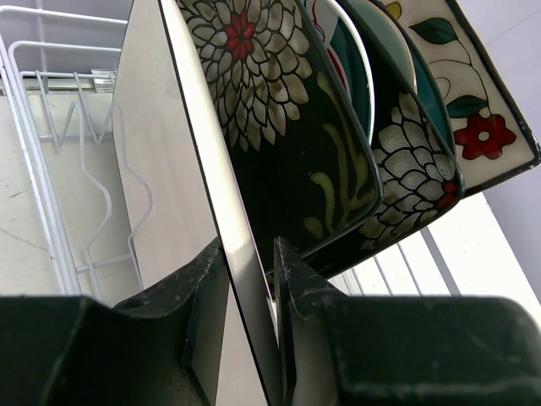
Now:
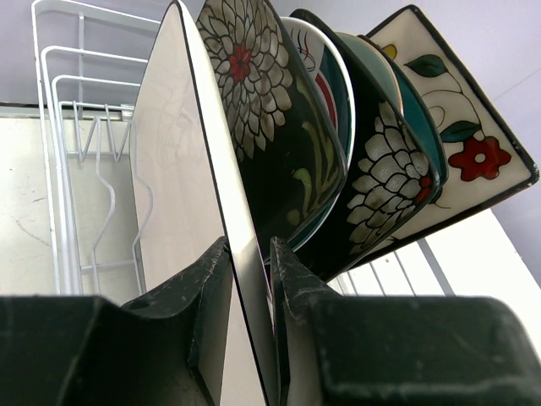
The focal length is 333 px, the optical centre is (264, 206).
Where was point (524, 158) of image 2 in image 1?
[529, 139]
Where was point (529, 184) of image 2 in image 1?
[531, 166]
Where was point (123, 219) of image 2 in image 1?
[113, 208]
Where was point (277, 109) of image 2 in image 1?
[290, 101]
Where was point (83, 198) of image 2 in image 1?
[65, 189]
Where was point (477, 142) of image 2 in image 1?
[482, 119]
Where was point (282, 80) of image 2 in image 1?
[297, 69]
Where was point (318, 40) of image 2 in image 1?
[330, 10]
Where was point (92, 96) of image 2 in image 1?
[57, 61]
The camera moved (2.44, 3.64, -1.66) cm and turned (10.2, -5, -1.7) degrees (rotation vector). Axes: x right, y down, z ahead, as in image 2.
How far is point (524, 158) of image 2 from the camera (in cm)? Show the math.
Match in image 1: (529, 139)
Lens distortion: small
With the camera's turn undone = (529, 139) rotated by (-10.2, 5, 1.7) degrees = (576, 205)
Parallax in x = 576 - 524 = 52 px
Pixels from centre = 576 - 264 = 312 px
Depth = (focal length · move right - pixels from centre · move ahead) / parallax = (333 · 2.44 - 312 · (-1.66)) / 52 = (812.52 - (-517.92)) / 52 = 1330.44 / 52 = 25.6 cm
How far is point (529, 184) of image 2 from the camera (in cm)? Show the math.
Match in image 1: (531, 166)
Lens distortion: small
With the camera's turn undone = (531, 166) rotated by (-10.2, 5, 1.7) degrees = (582, 234)
Parallax in x = 582 - 529 = 53 px
Pixels from centre = 582 - 264 = 318 px
Depth = (focal length · move right - pixels from centre · move ahead) / parallax = (333 · 2.44 - 318 · (-1.66)) / 53 = (812.52 - (-527.88)) / 53 = 1340.4 / 53 = 25.3 cm
